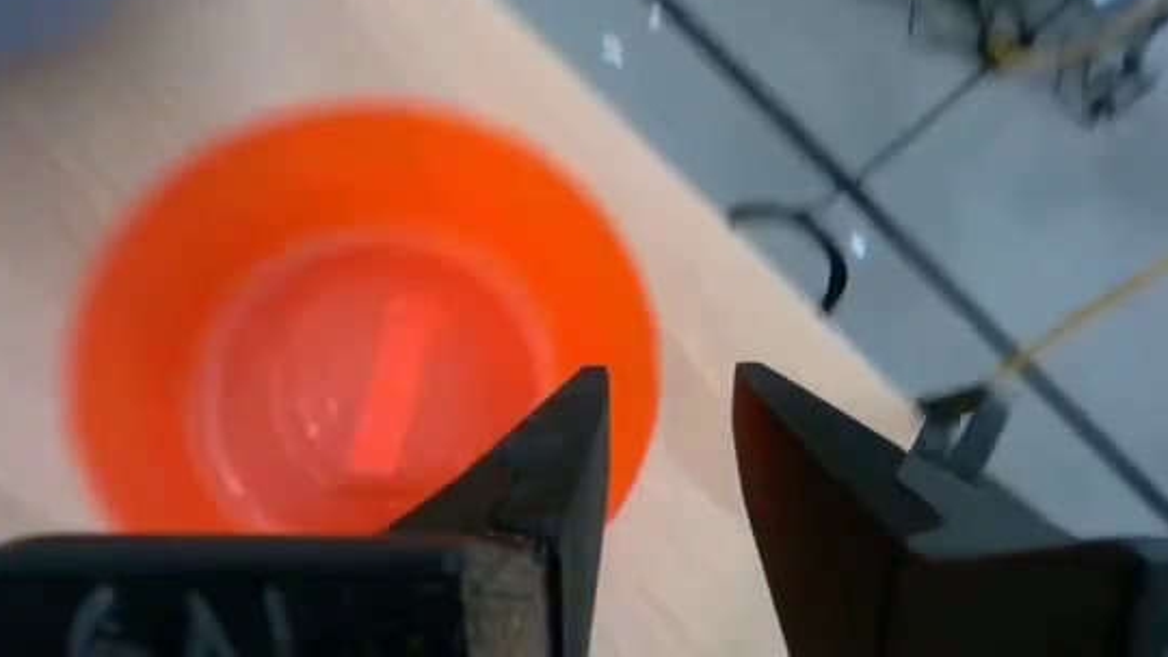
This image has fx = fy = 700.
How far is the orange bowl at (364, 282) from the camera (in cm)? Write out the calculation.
Actual size ≈ 14.5 cm
Opposite edges: (76, 318), (652, 318)
Size in pixels = 652 - 76 = 576 px
Depth = focal length × actual size / size in pixels = 700 × 14.5 / 576 = 17.6 cm
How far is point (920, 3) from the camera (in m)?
2.068
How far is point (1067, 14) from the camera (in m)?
2.246
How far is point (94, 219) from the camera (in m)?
0.180
